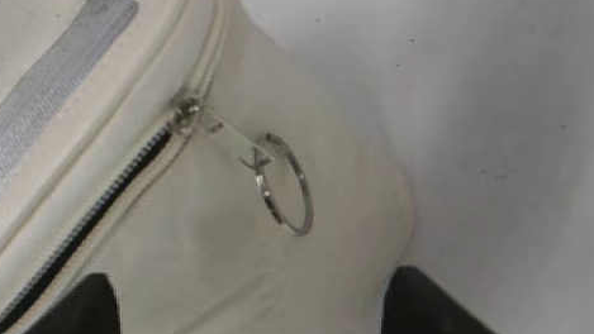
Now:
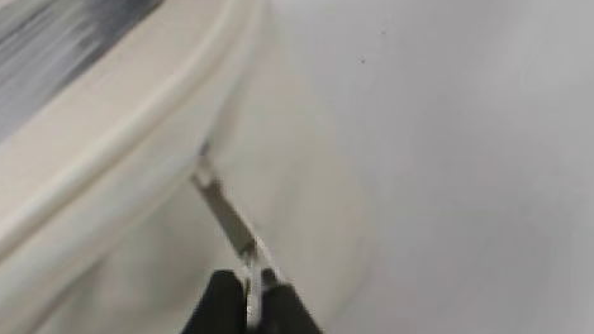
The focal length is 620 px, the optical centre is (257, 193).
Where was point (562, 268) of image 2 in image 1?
[572, 217]
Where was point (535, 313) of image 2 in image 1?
[549, 257]
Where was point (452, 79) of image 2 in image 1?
[466, 75]
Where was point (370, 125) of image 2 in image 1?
[399, 125]
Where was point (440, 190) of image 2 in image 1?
[461, 168]
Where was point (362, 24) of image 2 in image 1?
[386, 44]
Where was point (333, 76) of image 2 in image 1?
[365, 91]
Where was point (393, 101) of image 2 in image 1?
[416, 103]
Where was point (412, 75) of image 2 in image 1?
[430, 78]
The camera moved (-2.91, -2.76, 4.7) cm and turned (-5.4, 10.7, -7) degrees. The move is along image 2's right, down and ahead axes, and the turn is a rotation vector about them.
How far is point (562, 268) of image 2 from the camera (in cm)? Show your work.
In image 1: (572, 217)
Lens distortion: small
Without the rotation = (572, 217) rotated by (5.4, -10.7, 7) degrees = (436, 188)
Parallax in x = 436 - 562 = -126 px
Pixels from centre = 436 - 257 = 179 px
Depth = (focal length · move right - pixels from centre · move ahead) / parallax = (620 · (-2.91) - 179 · 4.7) / (-126) = (-1804.2 - 841.3) / (-126) = -2645.5 / (-126) = 21.0 cm
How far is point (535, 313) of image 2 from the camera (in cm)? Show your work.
In image 1: (549, 257)
Lens distortion: small
Without the rotation = (549, 257) rotated by (5.4, -10.7, 7) degrees = (411, 222)
Parallax in x = 411 - 535 = -124 px
Pixels from centre = 411 - 257 = 154 px
Depth = (focal length · move right - pixels from centre · move ahead) / parallax = (620 · (-2.91) - 154 · 4.7) / (-124) = (-1804.2 - 723.8) / (-124) = -2528 / (-124) = 20.4 cm
